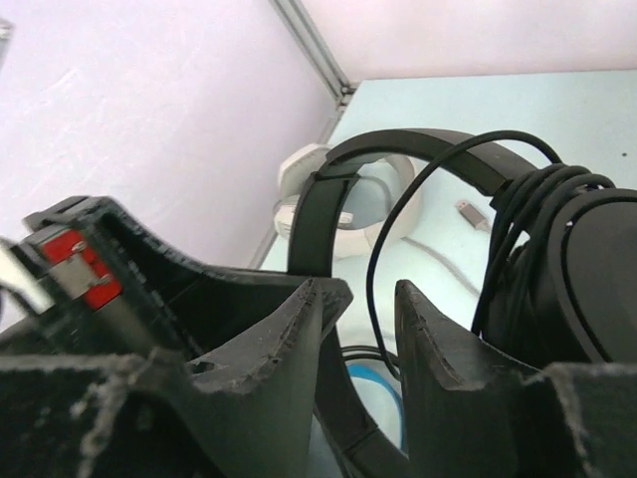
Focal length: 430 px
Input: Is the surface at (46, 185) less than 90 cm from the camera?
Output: yes
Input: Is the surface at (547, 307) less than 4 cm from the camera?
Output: no
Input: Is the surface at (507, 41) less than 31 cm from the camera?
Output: no
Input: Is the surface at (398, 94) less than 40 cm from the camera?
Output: no
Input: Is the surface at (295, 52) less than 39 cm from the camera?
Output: no
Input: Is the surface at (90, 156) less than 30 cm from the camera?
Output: no
